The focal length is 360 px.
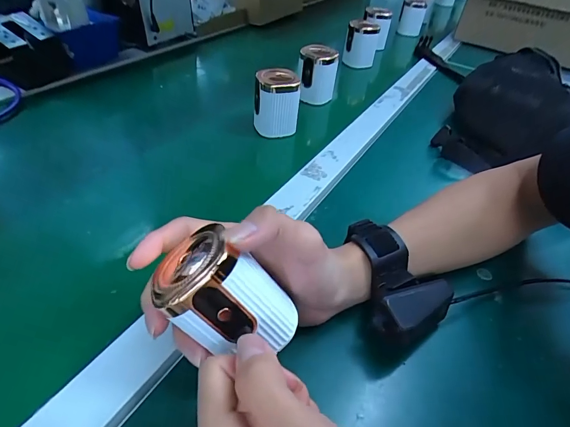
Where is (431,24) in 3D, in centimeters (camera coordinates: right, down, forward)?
(50.0, -64.8, 123.0)

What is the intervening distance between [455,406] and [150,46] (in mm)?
707

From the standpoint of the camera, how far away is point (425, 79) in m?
0.68

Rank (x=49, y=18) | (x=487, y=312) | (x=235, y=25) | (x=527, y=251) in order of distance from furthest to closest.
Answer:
(x=235, y=25), (x=49, y=18), (x=527, y=251), (x=487, y=312)

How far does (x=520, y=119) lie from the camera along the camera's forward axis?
0.48m

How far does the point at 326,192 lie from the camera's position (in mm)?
396

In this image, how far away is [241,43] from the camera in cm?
86.2

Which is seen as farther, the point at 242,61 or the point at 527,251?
the point at 242,61

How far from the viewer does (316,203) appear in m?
0.38

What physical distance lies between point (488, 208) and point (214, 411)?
0.28 m

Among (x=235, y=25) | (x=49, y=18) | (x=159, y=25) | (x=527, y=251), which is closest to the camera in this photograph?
(x=527, y=251)

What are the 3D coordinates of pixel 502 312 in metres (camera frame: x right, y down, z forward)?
(0.183, 0.083, 0.302)

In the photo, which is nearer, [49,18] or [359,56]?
[49,18]

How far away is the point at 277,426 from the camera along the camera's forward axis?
14.1cm

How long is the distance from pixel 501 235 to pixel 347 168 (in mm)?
183

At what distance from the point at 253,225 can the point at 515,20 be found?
93.2cm

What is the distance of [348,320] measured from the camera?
0.28 m

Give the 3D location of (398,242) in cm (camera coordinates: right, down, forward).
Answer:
(8.8, 2.2, 27.9)

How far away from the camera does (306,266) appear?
22.1cm

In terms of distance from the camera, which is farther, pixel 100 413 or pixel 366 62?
pixel 366 62

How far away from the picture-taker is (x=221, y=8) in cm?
79.0

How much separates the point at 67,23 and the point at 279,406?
2.071 feet

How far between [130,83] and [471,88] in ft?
1.86
